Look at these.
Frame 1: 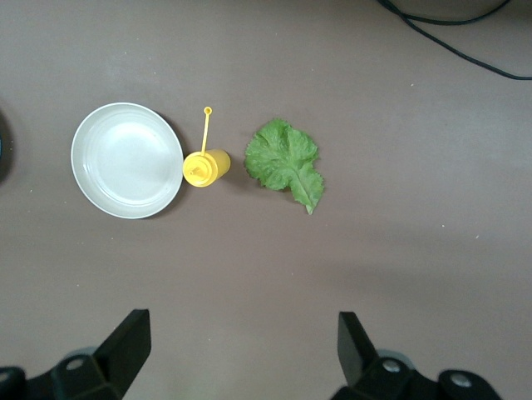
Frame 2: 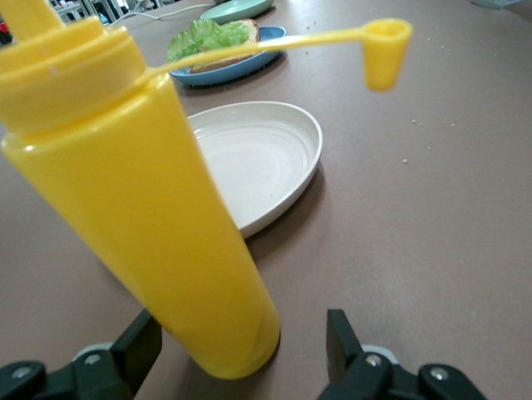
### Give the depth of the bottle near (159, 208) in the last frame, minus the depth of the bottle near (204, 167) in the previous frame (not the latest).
-12.9 in

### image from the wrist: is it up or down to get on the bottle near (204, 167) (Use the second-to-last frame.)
Up

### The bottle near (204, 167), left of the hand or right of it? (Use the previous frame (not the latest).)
Left

